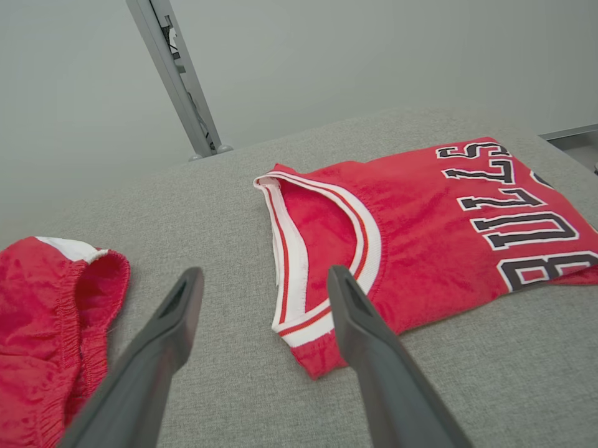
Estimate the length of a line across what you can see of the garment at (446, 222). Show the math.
Physical span ≈ 21.0 cm
Endpoints: (276, 278), (553, 188)
Apparent span = √((553 - 276)² + (278 - 188)²) = 291 px
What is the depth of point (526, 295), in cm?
18.6
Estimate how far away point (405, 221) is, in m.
0.206
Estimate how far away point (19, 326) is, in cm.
22.9
